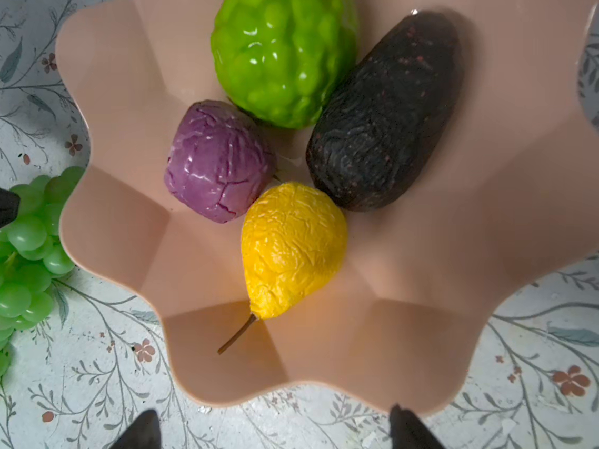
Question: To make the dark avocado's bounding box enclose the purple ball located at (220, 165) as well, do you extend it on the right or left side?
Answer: left

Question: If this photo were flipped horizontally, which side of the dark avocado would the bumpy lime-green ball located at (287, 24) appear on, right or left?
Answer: right

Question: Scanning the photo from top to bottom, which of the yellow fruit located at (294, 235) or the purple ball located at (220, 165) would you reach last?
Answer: the yellow fruit

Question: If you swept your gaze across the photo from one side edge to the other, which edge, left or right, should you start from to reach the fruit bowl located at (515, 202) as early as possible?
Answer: right

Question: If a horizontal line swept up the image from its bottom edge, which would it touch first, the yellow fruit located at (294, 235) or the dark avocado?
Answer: the yellow fruit

